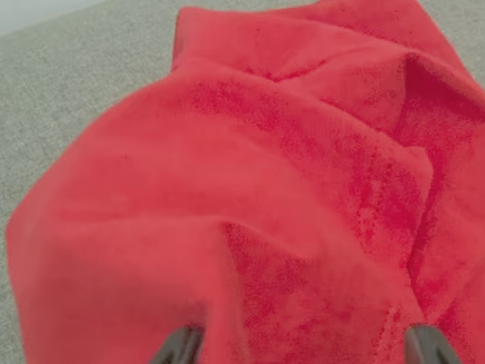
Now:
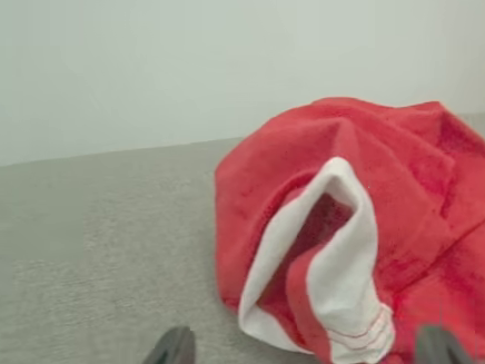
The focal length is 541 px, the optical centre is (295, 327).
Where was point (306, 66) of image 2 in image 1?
out of view
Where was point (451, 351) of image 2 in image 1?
on the gripper
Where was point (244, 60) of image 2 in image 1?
out of view
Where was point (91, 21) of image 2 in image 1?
out of view
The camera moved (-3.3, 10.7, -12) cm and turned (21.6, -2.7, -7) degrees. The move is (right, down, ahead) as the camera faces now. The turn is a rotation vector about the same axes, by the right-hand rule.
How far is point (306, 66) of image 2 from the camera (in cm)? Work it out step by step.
Match in image 1: out of view, so can't triangulate
Depth by eye: about 64.5 cm
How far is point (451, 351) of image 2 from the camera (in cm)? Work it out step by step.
Match in image 1: it moves with the camera, so can't triangulate
Depth by eye: about 9.7 cm
